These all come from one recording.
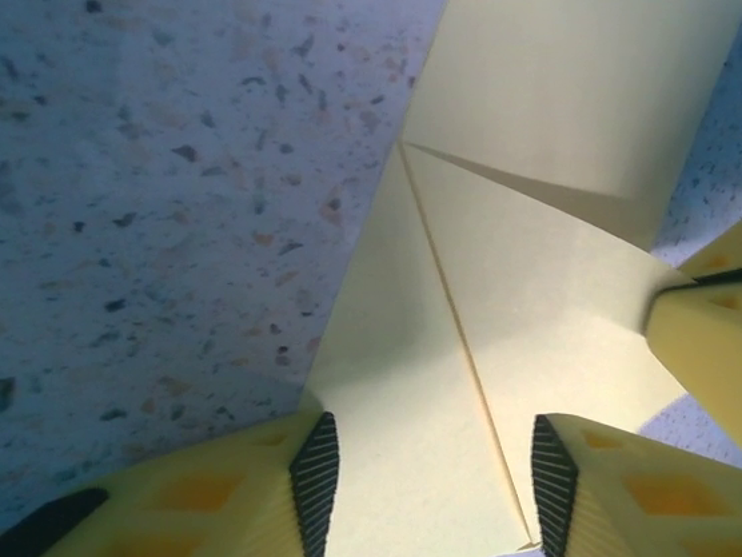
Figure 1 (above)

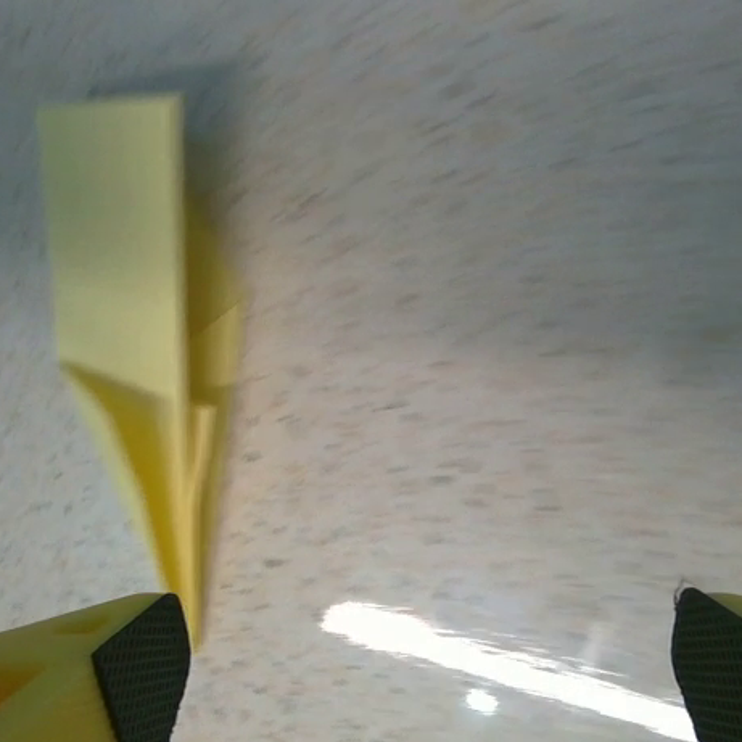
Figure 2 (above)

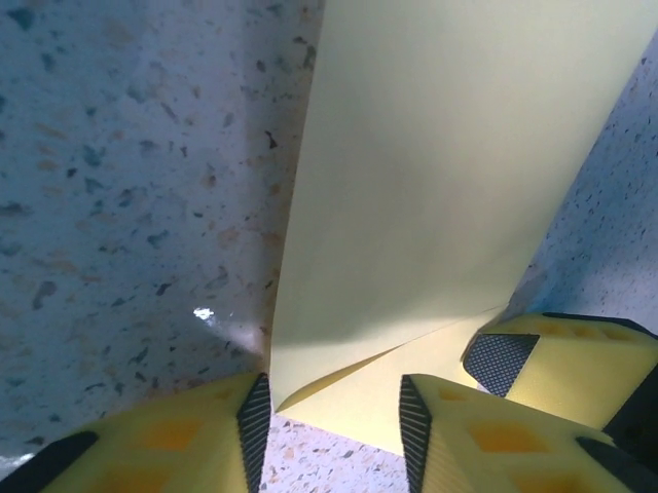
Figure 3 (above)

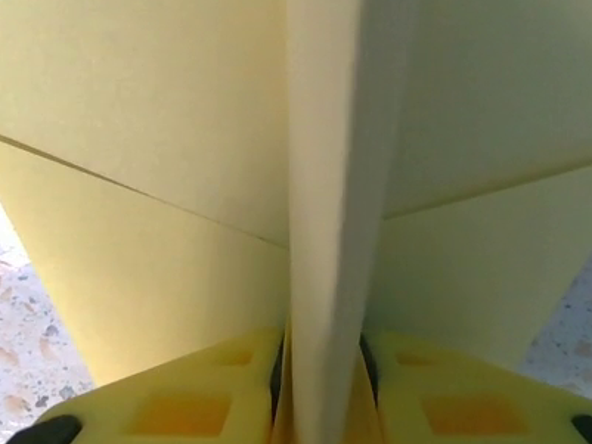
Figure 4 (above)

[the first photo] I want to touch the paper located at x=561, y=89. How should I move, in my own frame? right by 0.026 m, then up by 0.053 m, then forward by 0.044 m
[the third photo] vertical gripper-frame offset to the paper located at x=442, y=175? up by 0.044 m
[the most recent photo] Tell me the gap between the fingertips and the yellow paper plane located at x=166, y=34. 0.056 m
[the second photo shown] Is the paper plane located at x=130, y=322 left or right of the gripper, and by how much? left by 0.107 m
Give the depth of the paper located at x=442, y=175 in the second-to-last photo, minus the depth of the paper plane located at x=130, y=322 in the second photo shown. -0.129 m
